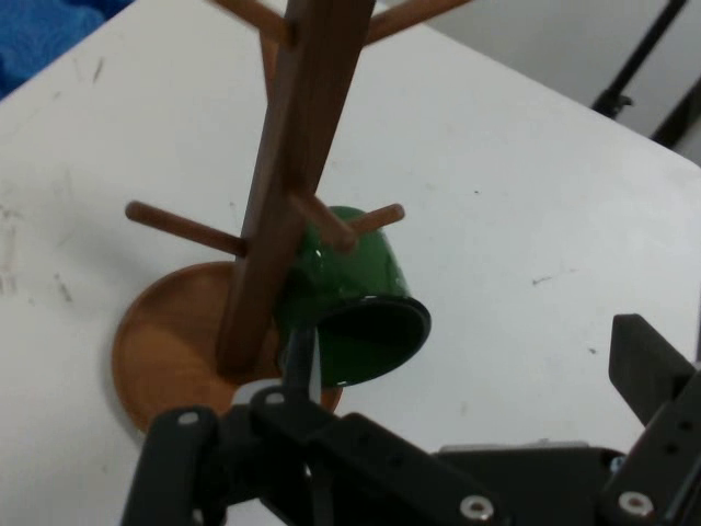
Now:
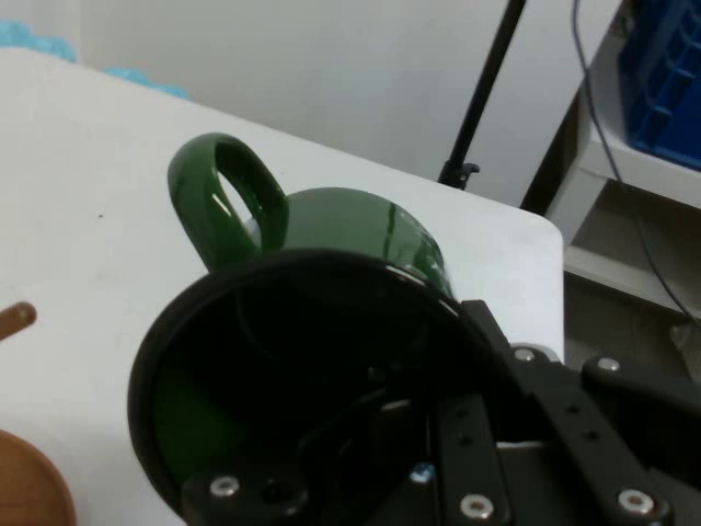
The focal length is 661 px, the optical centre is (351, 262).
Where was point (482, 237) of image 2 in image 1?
[638, 175]
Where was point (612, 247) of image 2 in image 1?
out of view
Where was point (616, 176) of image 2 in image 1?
out of view
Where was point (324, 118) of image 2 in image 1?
[479, 20]
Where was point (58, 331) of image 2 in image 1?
hidden
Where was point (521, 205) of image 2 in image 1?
[649, 135]
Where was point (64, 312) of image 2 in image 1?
hidden
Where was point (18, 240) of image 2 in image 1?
hidden
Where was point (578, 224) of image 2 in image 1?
out of view
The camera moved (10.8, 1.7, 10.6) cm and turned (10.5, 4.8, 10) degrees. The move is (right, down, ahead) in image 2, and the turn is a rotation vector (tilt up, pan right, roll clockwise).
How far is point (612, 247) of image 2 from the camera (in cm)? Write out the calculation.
Same point in image 1: out of view, so can't triangulate
Depth ≈ 138.8 cm
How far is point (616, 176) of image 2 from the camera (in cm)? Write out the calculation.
Same point in image 1: out of view, so can't triangulate
Depth ≈ 106.7 cm
